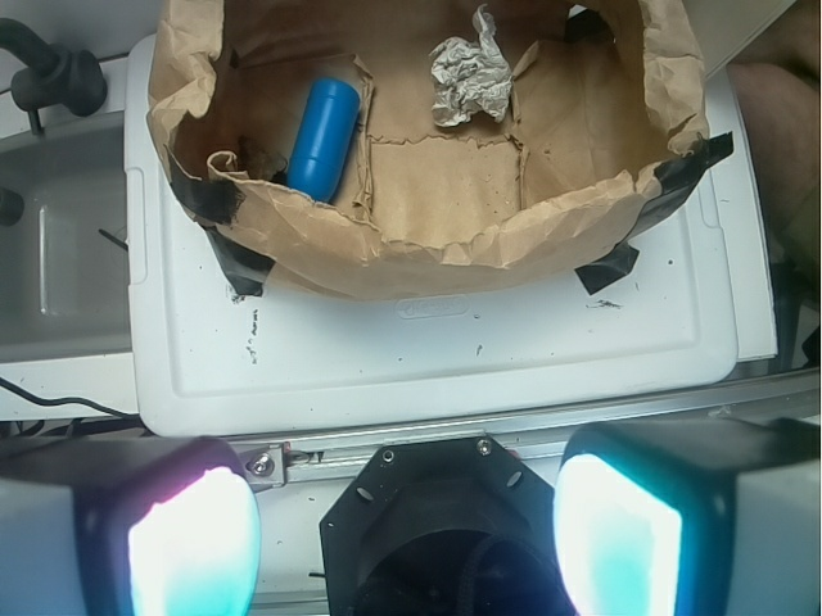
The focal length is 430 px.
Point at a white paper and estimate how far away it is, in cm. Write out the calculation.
Location: (469, 78)
Edges: (430, 69), (507, 61)
Size in the image = sqrt((507 - 430)^2 + (69 - 61)^2) = 77 px
Real size ≈ 4.8 cm
Distance = focal length * real size / size in the image = 430 * 4.8 / 77 = 26.8 cm
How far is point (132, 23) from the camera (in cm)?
28.3
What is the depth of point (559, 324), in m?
0.277
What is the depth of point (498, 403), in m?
0.274
